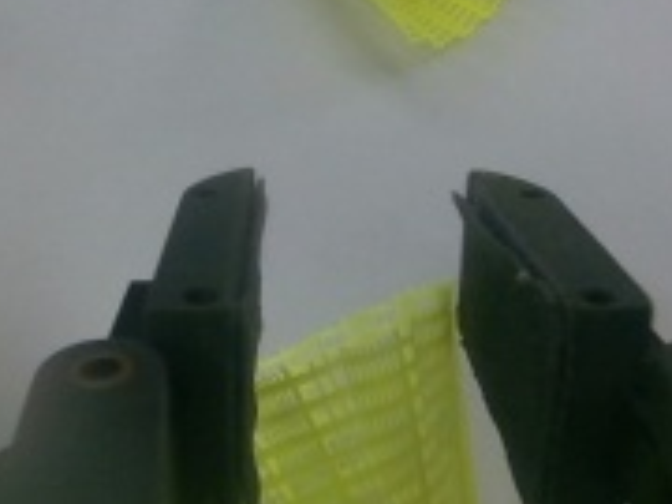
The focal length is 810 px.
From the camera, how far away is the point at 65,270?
0.616 ft

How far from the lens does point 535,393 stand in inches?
3.22

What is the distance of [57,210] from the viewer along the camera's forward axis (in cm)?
19.8

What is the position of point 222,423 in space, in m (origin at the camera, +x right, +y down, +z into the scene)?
(-0.011, 0.016, 0.077)

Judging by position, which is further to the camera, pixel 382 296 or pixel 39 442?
pixel 382 296

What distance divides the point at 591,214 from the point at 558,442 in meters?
0.122

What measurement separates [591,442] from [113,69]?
184mm

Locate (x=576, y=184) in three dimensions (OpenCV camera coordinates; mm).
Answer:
(57, -16, 197)

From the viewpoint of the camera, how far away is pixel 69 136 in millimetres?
211

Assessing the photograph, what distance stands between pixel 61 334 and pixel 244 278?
112 mm

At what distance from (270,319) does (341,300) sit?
1.6 cm

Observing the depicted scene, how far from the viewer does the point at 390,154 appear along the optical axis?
0.668ft

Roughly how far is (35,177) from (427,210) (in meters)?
0.099

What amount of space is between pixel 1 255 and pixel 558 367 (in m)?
0.152

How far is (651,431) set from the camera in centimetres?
7.3

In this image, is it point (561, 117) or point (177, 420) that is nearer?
point (177, 420)

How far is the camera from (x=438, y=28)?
224 mm

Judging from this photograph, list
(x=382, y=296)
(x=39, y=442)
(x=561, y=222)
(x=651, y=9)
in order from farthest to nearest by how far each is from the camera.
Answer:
(x=651, y=9)
(x=382, y=296)
(x=561, y=222)
(x=39, y=442)

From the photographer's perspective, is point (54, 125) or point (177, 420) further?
point (54, 125)

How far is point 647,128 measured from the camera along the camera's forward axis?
0.676 ft

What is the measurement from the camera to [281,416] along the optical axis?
10.5cm

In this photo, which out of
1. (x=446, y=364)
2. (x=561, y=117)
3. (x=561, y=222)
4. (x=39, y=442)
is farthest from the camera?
(x=561, y=117)

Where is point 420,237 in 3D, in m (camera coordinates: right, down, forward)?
(0.019, -0.004, 0.190)
